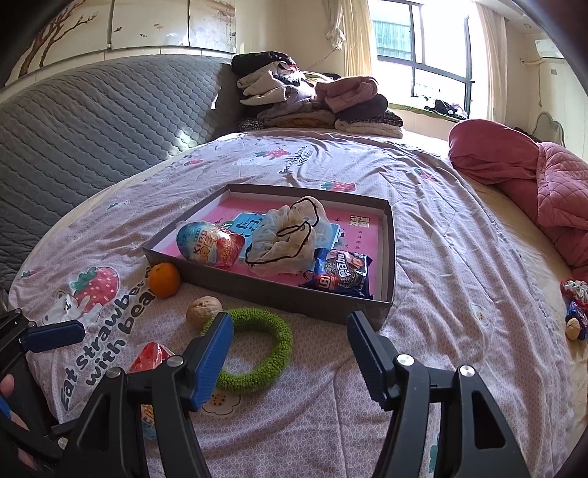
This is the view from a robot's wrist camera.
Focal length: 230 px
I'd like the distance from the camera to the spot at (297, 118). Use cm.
115.4 cm
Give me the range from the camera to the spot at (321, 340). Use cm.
18.5 cm
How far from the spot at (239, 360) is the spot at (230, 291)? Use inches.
3.1 in
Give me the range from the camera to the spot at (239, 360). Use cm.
17.1 cm
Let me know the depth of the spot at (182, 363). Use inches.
2.9 in
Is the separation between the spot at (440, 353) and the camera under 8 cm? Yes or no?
No
